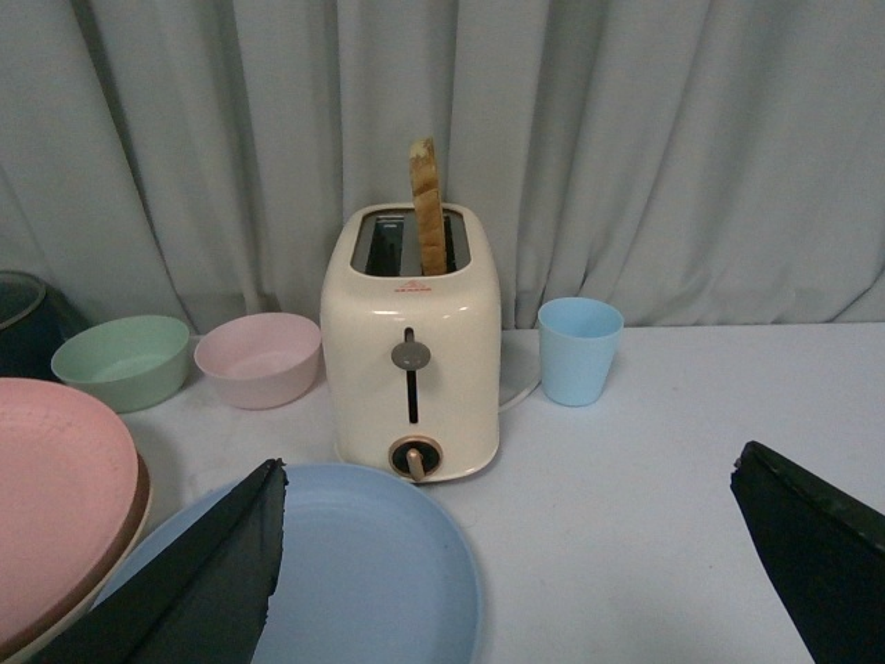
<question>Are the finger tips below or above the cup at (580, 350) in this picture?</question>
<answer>below</answer>
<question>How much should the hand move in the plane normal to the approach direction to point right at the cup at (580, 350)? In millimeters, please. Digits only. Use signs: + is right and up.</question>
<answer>[109, -179]</answer>
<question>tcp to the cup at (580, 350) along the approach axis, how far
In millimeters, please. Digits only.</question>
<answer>333</answer>
